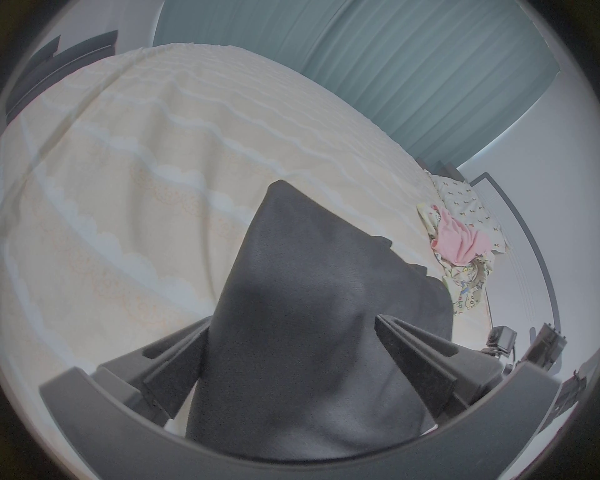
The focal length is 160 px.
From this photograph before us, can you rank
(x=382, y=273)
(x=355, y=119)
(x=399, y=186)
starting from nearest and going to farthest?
1. (x=382, y=273)
2. (x=399, y=186)
3. (x=355, y=119)

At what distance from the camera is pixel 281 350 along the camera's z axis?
0.267 ft

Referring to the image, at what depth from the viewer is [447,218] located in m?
0.340

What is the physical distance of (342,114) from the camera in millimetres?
490

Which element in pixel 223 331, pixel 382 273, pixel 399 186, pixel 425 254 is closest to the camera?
pixel 223 331

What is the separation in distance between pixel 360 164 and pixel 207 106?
28.3 cm

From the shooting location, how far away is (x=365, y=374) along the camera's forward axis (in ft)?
0.310

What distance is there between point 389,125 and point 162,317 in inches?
65.47

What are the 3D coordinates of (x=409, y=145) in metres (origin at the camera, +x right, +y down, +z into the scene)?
(1.007, -0.865, 1.175)

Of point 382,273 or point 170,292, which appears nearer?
point 170,292

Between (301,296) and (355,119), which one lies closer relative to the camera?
(301,296)

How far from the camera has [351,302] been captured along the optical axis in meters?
0.114

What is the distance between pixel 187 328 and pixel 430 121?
177.9 centimetres

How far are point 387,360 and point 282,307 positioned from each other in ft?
0.343

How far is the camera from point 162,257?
0.081 m

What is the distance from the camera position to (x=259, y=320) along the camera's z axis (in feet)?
0.275

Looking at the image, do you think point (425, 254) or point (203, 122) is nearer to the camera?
point (203, 122)

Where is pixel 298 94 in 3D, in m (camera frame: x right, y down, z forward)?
(-0.002, -0.429, 0.377)

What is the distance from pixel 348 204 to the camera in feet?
0.659

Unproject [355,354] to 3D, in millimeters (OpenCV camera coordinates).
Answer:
(41, 83, 99)

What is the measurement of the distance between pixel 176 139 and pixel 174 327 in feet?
0.538

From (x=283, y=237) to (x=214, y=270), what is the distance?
0.170ft

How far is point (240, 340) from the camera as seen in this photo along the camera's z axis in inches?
2.94
